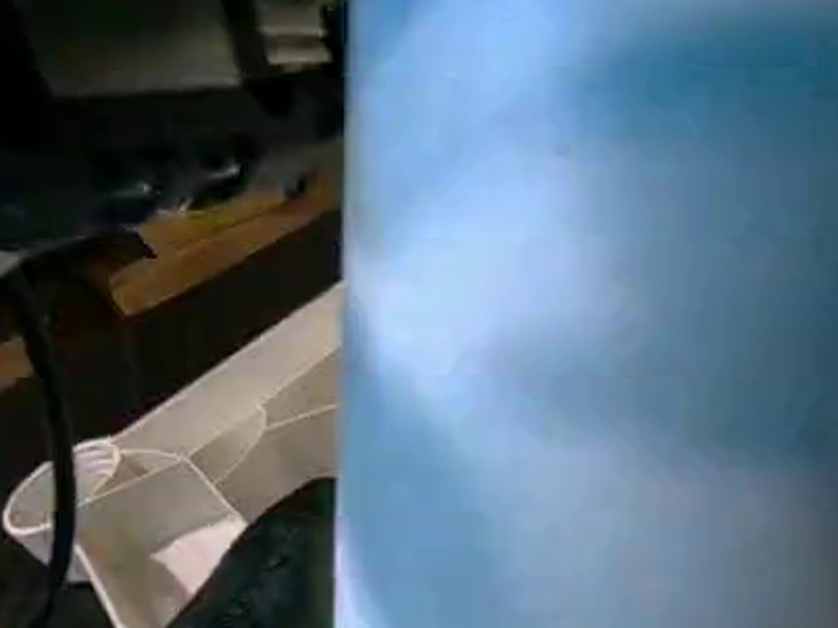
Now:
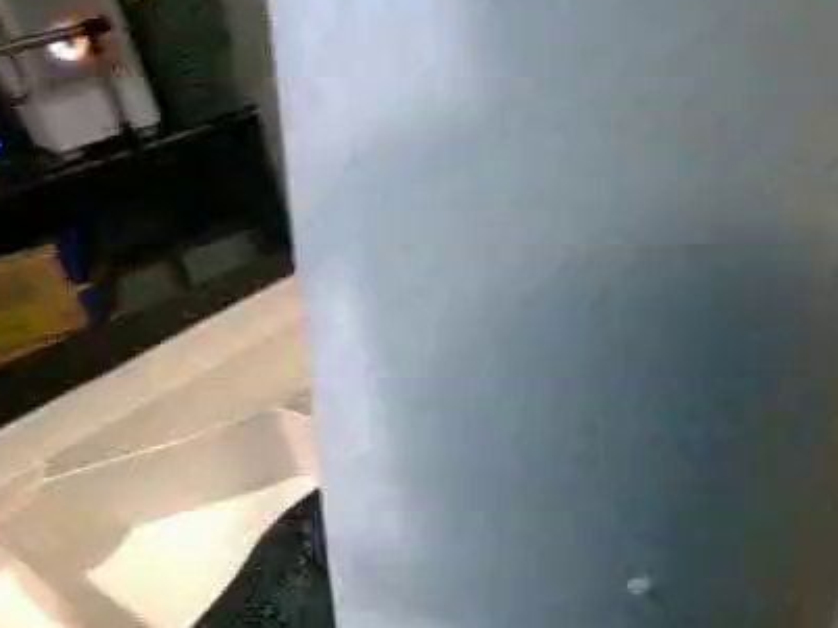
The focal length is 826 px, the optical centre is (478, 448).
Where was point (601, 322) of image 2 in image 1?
out of view
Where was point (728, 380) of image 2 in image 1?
out of view
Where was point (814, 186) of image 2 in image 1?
out of view
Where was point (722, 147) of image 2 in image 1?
out of view
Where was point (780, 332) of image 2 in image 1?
out of view
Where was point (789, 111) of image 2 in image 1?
out of view
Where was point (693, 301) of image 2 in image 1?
out of view
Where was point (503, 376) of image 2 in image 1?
out of view
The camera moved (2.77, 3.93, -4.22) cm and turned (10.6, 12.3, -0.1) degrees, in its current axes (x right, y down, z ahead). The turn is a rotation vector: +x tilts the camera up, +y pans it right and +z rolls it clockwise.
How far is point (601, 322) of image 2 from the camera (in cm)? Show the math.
Same point in image 1: out of view, so can't triangulate
Depth ≈ 4.6 cm
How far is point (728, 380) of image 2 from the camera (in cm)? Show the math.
Same point in image 1: out of view, so can't triangulate
Depth ≈ 4.7 cm
